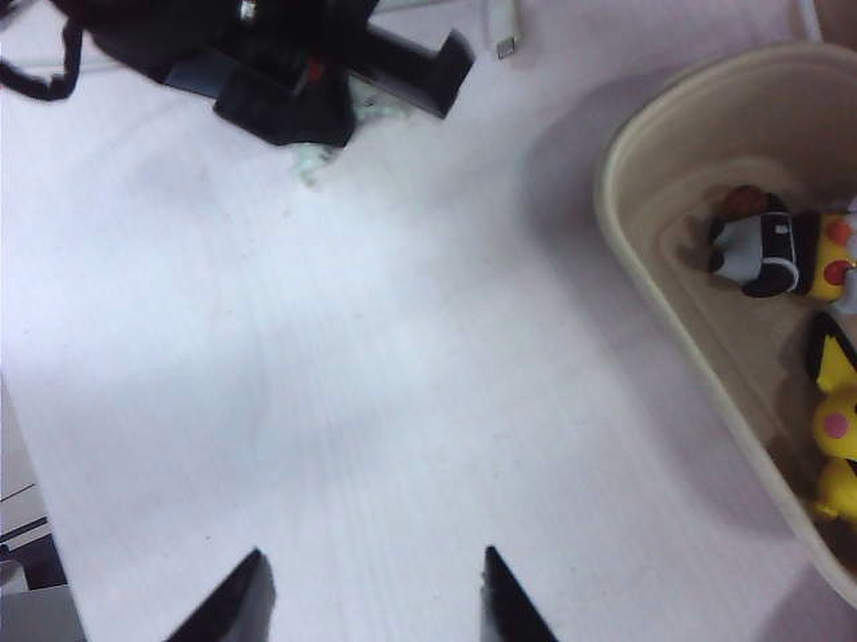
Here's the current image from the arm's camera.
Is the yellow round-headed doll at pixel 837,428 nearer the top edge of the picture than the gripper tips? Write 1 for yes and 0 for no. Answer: 1
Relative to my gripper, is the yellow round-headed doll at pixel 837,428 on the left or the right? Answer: right
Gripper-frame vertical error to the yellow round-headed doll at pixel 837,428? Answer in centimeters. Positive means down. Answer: +5.7
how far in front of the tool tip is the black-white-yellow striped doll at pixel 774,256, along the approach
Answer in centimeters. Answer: 13.4
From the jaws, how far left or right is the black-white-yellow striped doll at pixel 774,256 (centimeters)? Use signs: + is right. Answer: +12.4
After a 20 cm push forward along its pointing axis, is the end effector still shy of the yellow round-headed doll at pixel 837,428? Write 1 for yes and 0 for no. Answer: 0
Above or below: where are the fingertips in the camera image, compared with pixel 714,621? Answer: above
